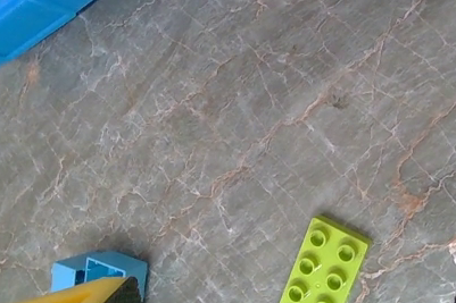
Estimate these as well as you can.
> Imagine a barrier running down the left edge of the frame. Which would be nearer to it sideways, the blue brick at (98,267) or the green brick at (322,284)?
The blue brick
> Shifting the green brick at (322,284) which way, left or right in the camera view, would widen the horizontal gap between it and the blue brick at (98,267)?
Right
